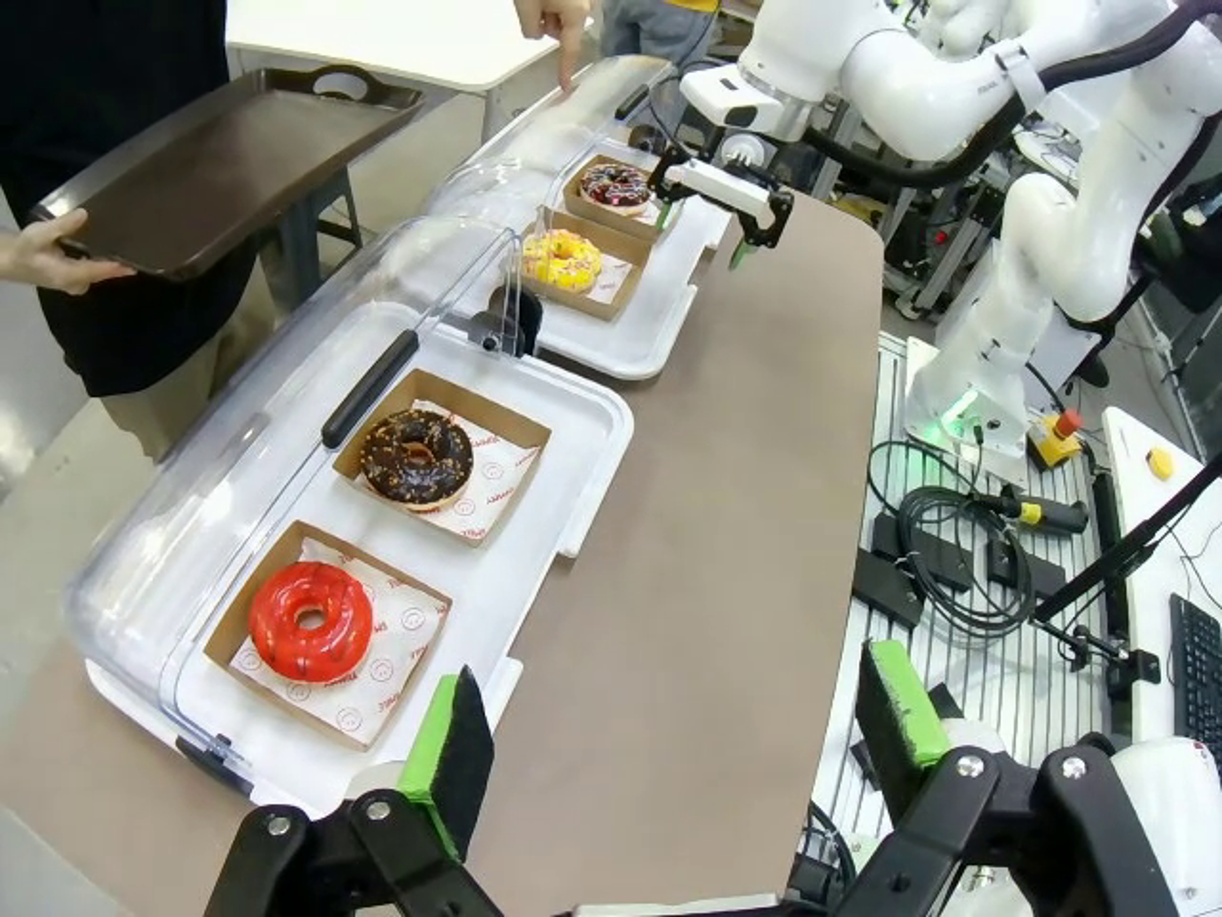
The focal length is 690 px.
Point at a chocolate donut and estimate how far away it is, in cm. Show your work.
Location: (417, 457)
Edge pixels: (368, 433), (466, 482)
Span in pixels = √((466 - 368)² + (482 - 433)²) = 110 px
True span ≈ 9.3 cm
Depth = focal length · true span / span in pixels = 690 · 9.3 / 110 = 58.3 cm
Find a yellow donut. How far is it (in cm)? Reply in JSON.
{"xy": [562, 258], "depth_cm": 75.2}
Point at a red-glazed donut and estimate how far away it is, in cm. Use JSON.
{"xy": [319, 654], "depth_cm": 43.8}
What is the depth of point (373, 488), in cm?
53.3
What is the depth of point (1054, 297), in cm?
73.9
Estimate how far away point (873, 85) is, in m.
0.489
